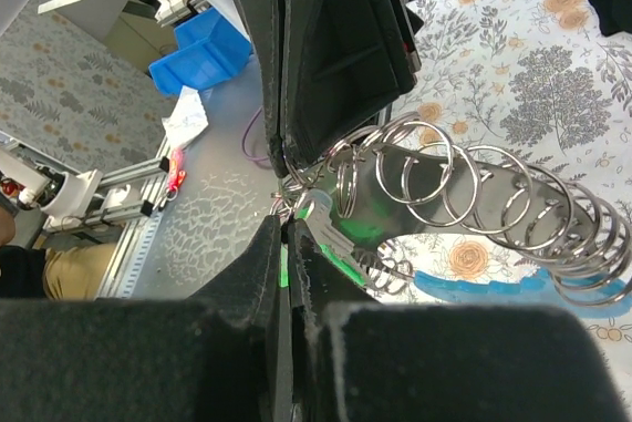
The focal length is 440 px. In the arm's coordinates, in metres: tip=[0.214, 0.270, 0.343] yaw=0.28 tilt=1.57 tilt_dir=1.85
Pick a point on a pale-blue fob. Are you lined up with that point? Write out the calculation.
Pale-blue fob: pixel (484, 288)
Where the gripper would land if it went straight down: (524, 405)
Gap right in the picture ≈ -0.002 m
Gap up in the picture ≈ 0.101 m
Picture right, in the arm's axes = (cos(yaw), sin(yaw)) = (cos(0.28), sin(0.28)) = (0.961, 0.276)
Picture up, in the arm's axes = (-sin(yaw), cos(yaw)) = (-0.276, 0.961)
Move = gap right * picture right + gap up * picture up = -0.002 * (0.961, 0.276) + 0.101 * (-0.276, 0.961) = (-0.030, 0.097) m
Goal = tip + move = (0.214, 0.270) + (-0.030, 0.097) = (0.184, 0.367) m
Length of the move = sqrt((-0.030)^2 + 0.097^2) = 0.102 m
Lined up (within 0.02 m)? 0.102 >= 0.02, so no
